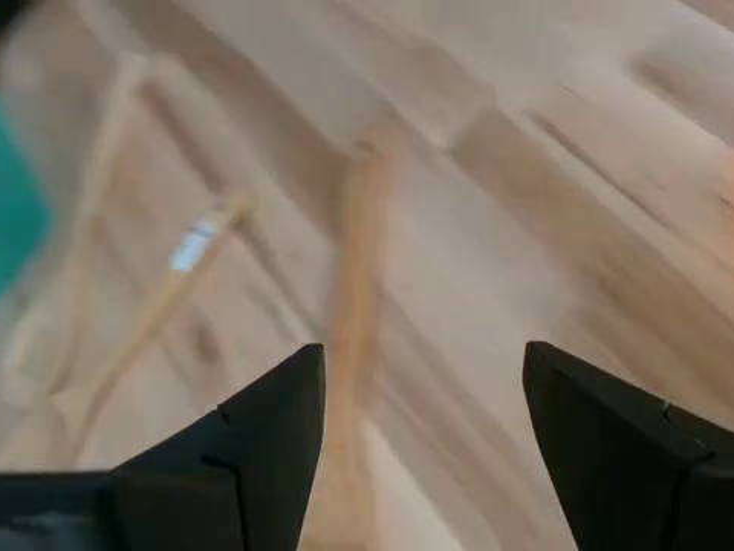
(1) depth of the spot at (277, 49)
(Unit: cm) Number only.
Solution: 35.7
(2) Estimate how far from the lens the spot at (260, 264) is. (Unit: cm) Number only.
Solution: 32.8
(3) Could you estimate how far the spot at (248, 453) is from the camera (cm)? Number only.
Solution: 6.2
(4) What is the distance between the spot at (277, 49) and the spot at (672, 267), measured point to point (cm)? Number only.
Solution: 29.2
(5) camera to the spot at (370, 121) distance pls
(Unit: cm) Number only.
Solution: 31.0
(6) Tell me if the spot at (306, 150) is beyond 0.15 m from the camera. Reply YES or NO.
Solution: YES
